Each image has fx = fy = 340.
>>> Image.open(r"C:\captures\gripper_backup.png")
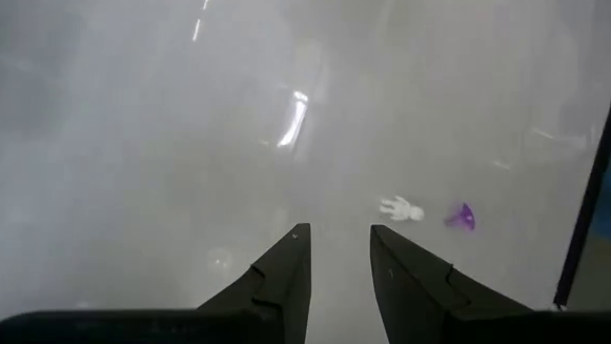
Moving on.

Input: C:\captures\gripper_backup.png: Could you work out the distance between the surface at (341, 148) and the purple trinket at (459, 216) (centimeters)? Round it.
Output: 12 centimetres.
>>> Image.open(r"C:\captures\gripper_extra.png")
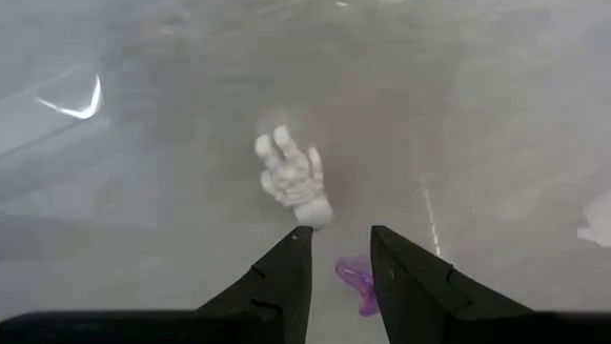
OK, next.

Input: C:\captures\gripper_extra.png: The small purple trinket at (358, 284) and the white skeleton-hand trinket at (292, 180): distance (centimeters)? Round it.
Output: 7 centimetres.
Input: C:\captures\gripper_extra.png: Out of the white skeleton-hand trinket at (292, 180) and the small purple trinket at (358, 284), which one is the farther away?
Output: The small purple trinket.
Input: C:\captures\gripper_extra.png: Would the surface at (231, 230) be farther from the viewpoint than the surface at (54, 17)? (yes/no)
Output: Yes.
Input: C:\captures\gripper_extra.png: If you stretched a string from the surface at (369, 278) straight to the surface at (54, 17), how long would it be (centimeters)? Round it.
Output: 13 centimetres.
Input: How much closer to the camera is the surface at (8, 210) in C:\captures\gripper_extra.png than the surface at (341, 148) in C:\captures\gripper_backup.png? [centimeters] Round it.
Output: 15 centimetres.
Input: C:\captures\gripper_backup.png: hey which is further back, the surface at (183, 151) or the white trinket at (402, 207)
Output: The white trinket at (402, 207).
